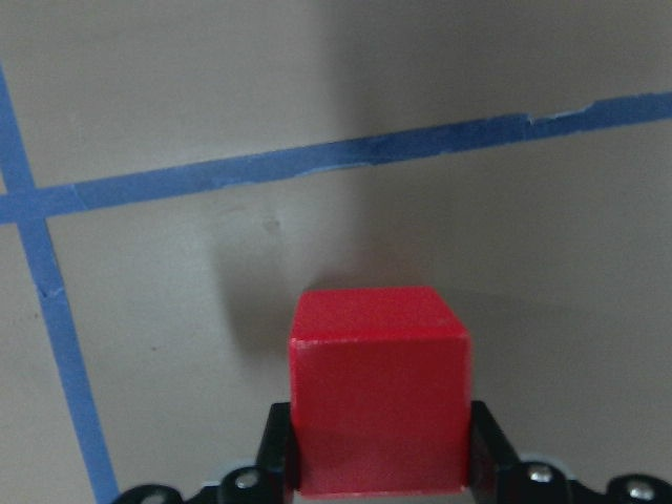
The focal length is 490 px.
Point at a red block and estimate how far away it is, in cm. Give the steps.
Position in the image: (381, 361)
Endpoints: (292, 395), (470, 388)
Apparent size = √((470 − 292)² + (395 − 388)²) = 178 px
True size ≈ 5.1 cm
Distance = focal length × true size / apparent size = 490 × 5.1 / 178 = 14.0 cm
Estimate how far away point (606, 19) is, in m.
0.169
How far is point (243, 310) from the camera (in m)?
0.191
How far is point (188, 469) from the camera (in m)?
0.204
